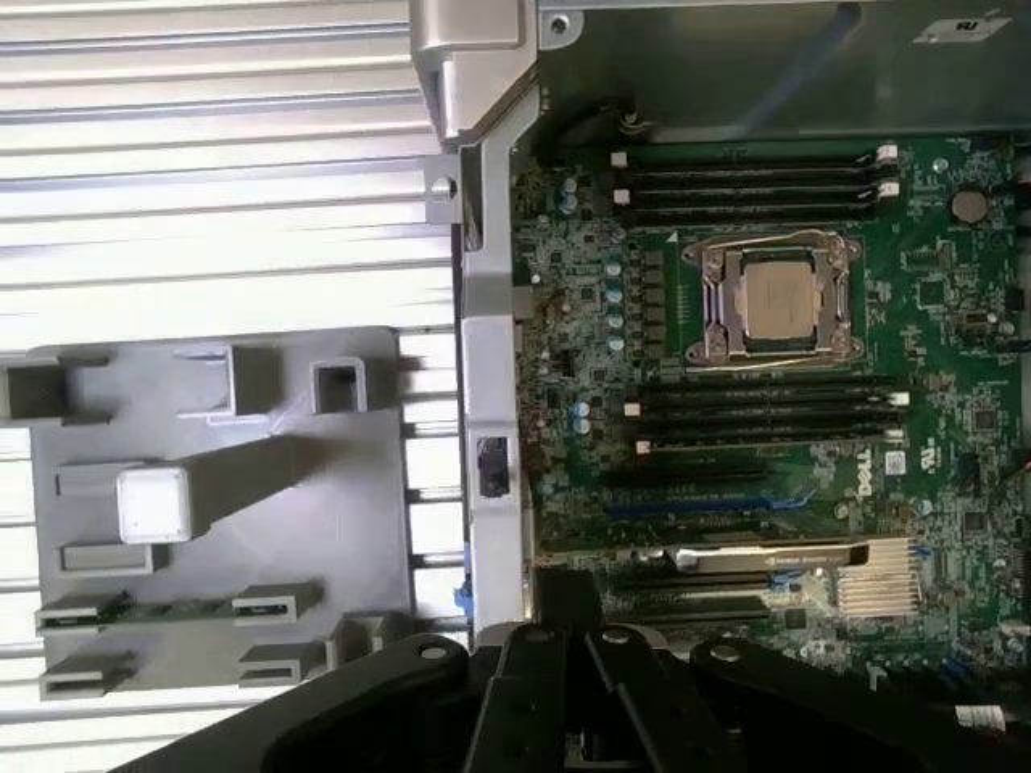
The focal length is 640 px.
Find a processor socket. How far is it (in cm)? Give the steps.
Pixel: (775, 290)
Edges: (699, 300), (848, 296)
Size in pixels = sqrt((848 - 699)^2 + (300 - 296)^2) = 149 px
Real size: about 8.3 cm
Distance = focal length * real size / size in pixels = 640 * 8.3 / 149 = 35.7 cm
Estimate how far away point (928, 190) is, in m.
0.356
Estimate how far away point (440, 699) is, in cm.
9.5
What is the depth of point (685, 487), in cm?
36.0
